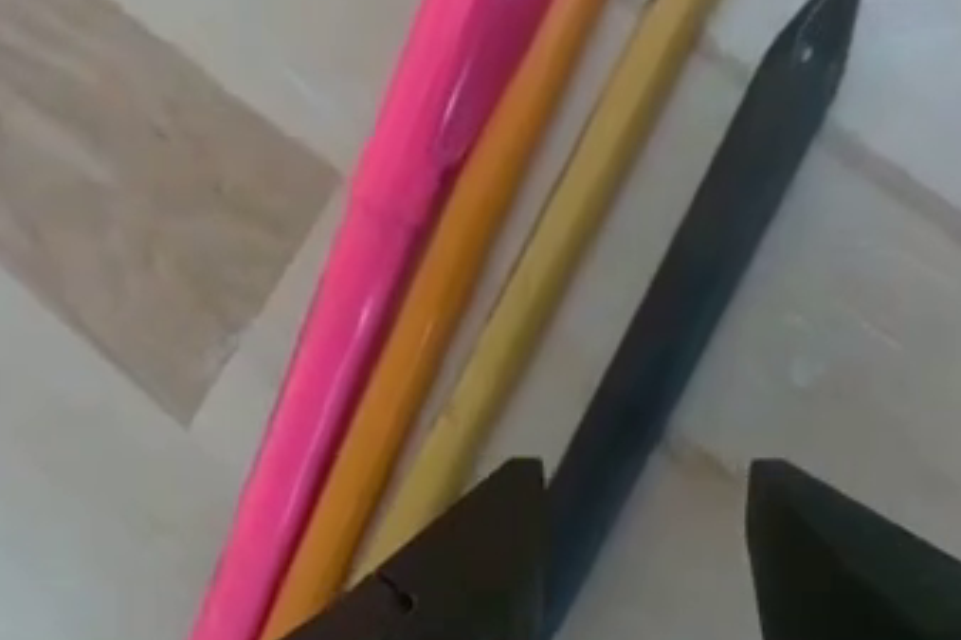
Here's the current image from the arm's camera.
**Question:** Teleop question: on the wrist feed, do I drive up or down to aim at the black pen @ column 675, row 345?
A. up
B. down
**Answer:** A

**Question:** In this picture, how far from the camera is the black pen @ column 675, row 345?
A. 23 centimetres
B. 12 centimetres
**Answer:** B

